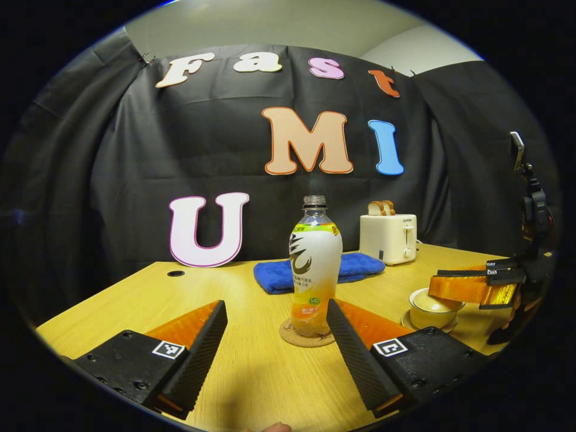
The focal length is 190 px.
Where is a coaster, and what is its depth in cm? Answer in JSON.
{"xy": [302, 341], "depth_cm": 21.1}
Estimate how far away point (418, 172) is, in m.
0.786
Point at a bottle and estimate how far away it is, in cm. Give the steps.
Pixel: (314, 269)
Edge pixels: (291, 268), (339, 273)
Apparent size = √((339 − 291)² + (273 − 268)²) = 48 px
Physical size ≈ 5.6 cm
Depth = focal length × physical size / apparent size = 190 × 5.6 / 48 = 22.2 cm
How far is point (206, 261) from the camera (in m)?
0.609
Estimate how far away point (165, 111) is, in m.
0.643
